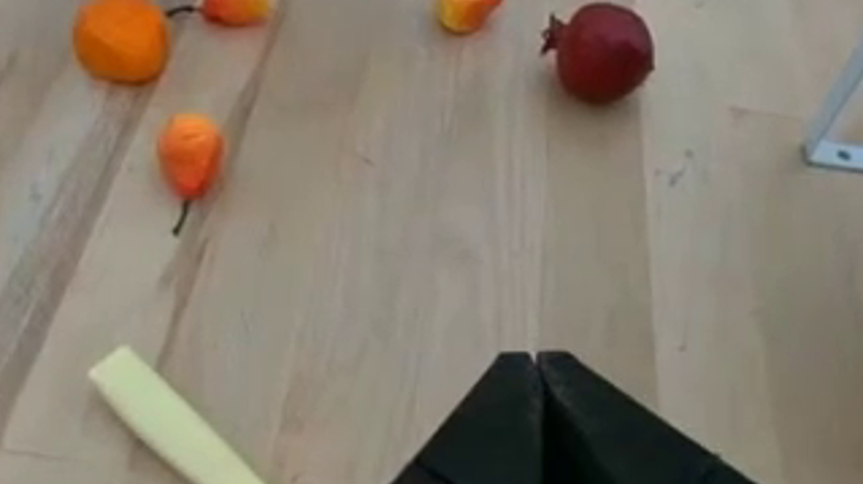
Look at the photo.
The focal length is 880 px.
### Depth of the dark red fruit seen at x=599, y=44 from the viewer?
0.417 metres.

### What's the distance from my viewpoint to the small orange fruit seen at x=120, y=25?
0.400 metres.

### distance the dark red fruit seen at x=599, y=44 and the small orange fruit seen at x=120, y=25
0.223 metres.

